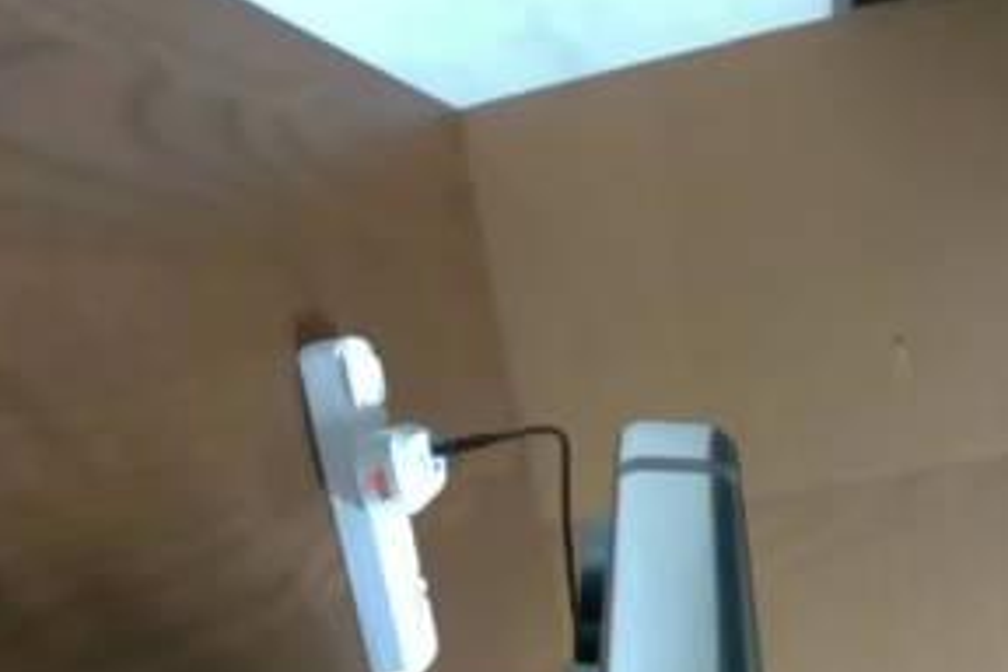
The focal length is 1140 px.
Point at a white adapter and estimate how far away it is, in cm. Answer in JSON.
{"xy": [376, 460], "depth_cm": 64.7}
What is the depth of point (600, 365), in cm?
106.8
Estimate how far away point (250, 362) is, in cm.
60.9
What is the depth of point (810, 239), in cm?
101.6
